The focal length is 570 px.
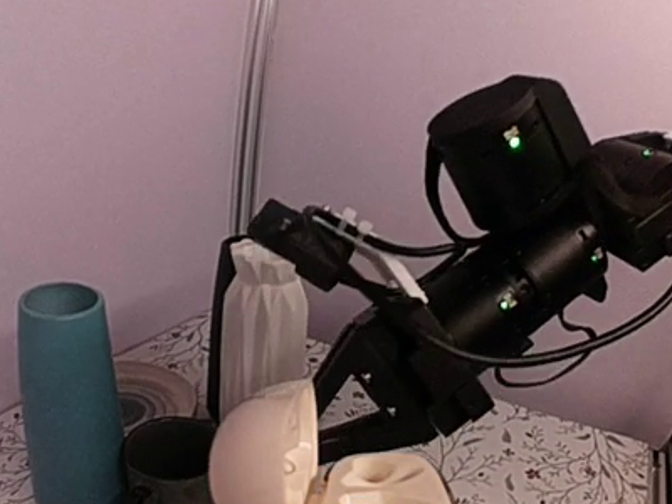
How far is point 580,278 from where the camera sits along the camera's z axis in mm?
283

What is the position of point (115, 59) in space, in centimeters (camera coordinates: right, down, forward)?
(-27.1, -23.4, 64.0)

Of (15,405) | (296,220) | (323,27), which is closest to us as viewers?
(296,220)

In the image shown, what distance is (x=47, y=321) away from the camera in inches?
15.21

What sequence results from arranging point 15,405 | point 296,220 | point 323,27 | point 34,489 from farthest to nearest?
point 323,27
point 15,405
point 34,489
point 296,220

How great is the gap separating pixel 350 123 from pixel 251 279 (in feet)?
1.356

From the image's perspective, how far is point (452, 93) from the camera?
2.460ft

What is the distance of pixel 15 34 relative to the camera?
50.9 cm

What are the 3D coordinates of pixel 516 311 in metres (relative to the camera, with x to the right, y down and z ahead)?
(0.091, 0.030, 0.277)

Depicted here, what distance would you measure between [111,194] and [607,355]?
0.695 meters

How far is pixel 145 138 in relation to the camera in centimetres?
72.4

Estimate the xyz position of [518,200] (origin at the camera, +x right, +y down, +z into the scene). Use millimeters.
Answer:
(87, -25, 266)

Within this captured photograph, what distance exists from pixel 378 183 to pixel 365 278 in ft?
1.850

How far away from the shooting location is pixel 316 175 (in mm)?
879

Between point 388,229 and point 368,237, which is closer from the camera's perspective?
point 368,237

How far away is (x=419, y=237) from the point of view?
0.818m

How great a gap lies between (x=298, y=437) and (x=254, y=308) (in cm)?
41.3

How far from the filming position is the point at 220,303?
0.550 meters

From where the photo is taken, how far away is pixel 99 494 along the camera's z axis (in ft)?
1.432

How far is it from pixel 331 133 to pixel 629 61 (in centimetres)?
43.7

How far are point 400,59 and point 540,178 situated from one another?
1.847ft

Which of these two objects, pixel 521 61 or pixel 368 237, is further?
pixel 521 61
